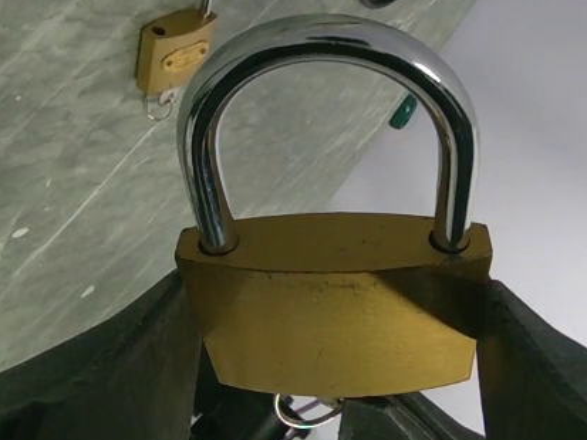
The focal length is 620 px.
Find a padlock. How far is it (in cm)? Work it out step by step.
Location: (337, 297)
Edges: (192, 206), (468, 206)
Span in pixels = 468 − 192 = 276 px
Actual span ≈ 5.4 cm
Depth = focal length × actual span / span in pixels = 620 × 5.4 / 276 = 12.1 cm
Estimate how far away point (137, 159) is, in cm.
32.1
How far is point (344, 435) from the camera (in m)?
0.175
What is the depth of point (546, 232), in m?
0.779
